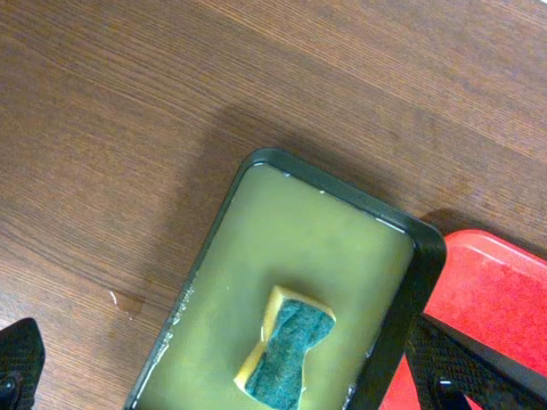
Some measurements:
Estimate the distance between the fingertips and the red tray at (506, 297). I need it in centimeters. Return JSON. Answer: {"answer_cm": 36.6}
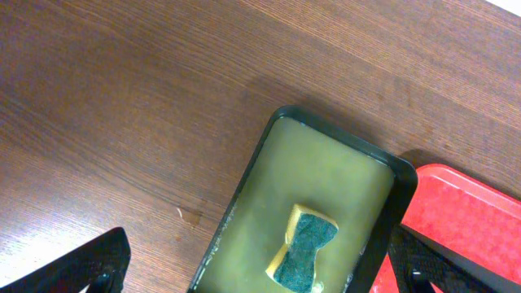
Estimate the distance between the fingertips and the sponge. I need it in centimeters. Return JSON. Answer: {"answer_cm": 22.6}
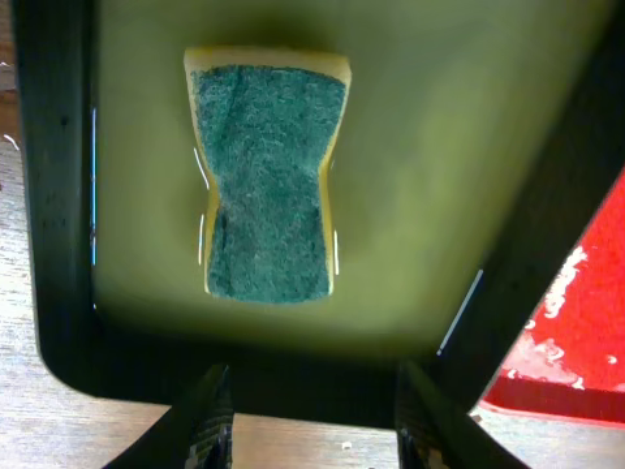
Estimate the distance between the fingertips and the red tray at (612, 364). I need it in centimeters. Return JSON. Answer: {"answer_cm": 22.8}
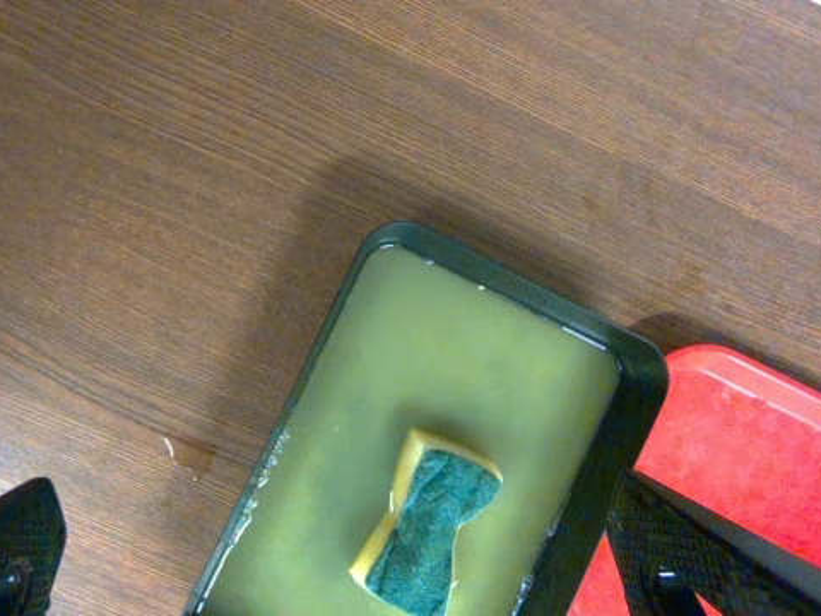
Estimate the distance between the fingertips and the sponge. I need it in centimeters. Return JSON. Answer: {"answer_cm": 22.6}
